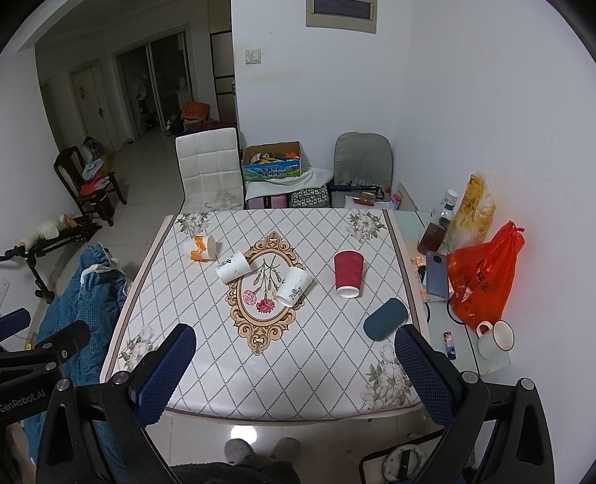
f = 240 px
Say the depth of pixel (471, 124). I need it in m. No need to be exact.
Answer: About 0.63 metres.
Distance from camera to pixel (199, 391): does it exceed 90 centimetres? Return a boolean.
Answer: false
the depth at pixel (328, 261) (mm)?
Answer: The camera is 745 millimetres from pixel (328, 261).
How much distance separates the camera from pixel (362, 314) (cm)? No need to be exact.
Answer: The camera is 61 centimetres from pixel (362, 314).
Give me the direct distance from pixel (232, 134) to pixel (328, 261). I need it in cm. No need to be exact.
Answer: Roughly 105 centimetres in a straight line.
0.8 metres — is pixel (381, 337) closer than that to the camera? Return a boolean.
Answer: true
